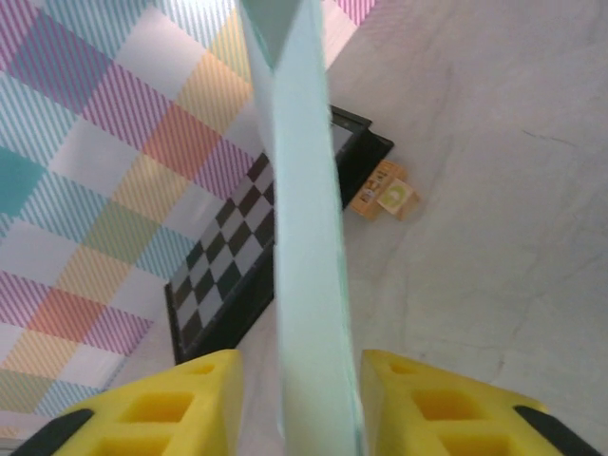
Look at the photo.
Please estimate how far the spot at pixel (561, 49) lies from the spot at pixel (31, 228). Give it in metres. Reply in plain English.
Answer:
Close to 0.666 metres.
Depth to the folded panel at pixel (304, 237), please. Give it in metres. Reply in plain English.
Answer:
0.078 metres.
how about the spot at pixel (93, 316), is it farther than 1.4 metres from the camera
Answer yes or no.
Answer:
No
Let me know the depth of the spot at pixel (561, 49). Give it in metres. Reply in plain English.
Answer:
0.301 metres from the camera.
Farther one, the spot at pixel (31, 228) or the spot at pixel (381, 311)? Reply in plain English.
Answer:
I think the spot at pixel (31, 228).
